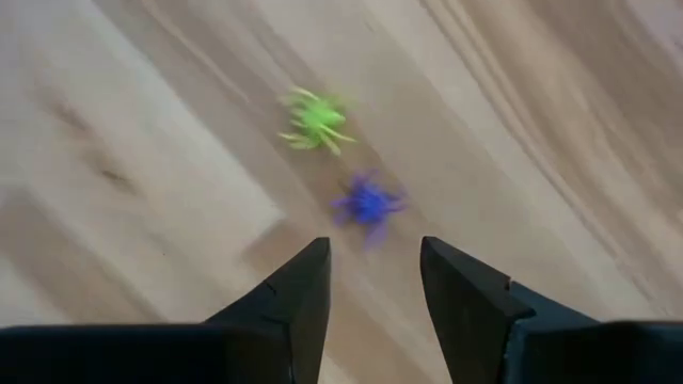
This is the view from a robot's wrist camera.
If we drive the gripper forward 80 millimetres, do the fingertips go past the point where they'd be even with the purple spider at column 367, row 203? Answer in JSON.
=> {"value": true}
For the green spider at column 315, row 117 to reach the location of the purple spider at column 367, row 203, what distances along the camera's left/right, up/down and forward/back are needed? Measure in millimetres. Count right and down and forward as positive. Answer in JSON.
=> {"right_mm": 23, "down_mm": 38, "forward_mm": 6}
